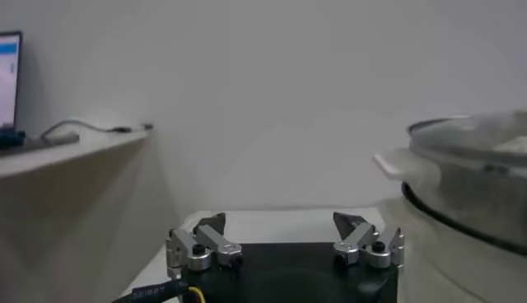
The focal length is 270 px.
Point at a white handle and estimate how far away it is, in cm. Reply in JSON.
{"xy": [403, 166], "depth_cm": 25.9}
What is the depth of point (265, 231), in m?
0.549
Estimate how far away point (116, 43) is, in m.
0.620
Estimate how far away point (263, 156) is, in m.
0.633
